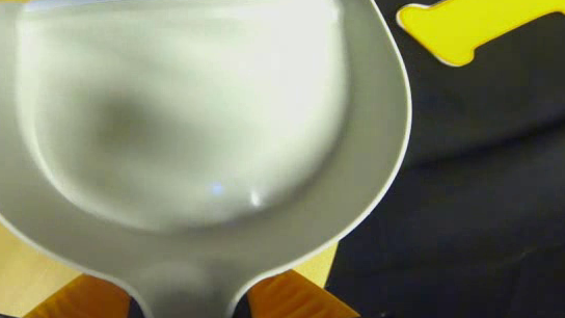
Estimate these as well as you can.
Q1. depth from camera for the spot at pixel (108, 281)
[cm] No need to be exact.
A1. I'd estimate 11 cm.

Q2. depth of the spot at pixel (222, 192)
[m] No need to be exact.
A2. 0.16 m or so.

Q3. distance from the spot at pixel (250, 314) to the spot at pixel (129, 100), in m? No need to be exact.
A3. ~0.13 m

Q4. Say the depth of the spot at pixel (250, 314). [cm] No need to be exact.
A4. Its depth is about 10 cm.

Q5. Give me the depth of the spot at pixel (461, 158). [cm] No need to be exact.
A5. Looks like 67 cm.

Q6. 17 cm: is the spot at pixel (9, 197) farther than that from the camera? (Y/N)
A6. N

